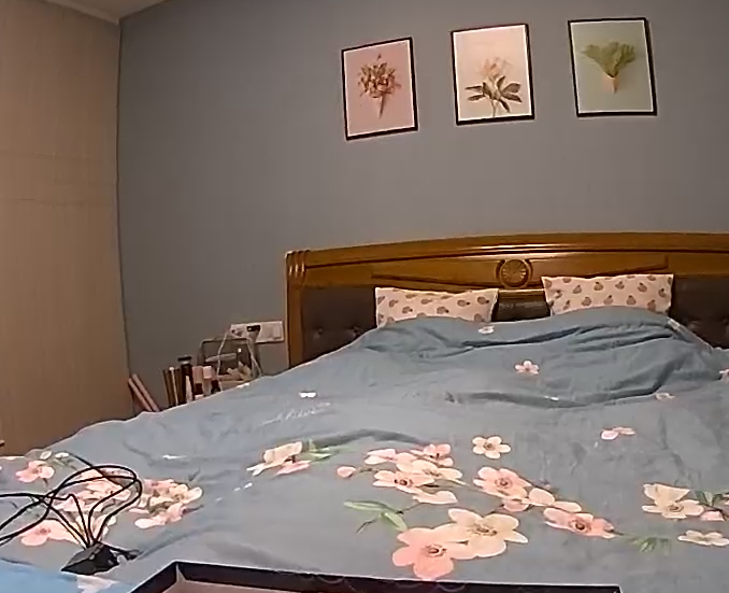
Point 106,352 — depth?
2.94 metres
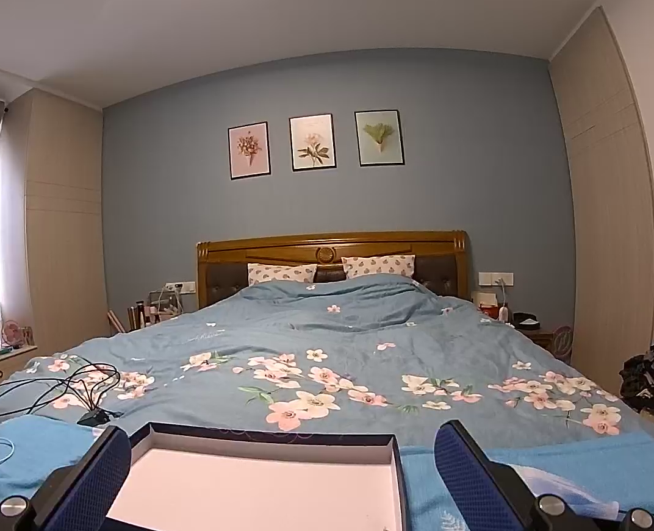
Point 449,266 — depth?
2.27 metres
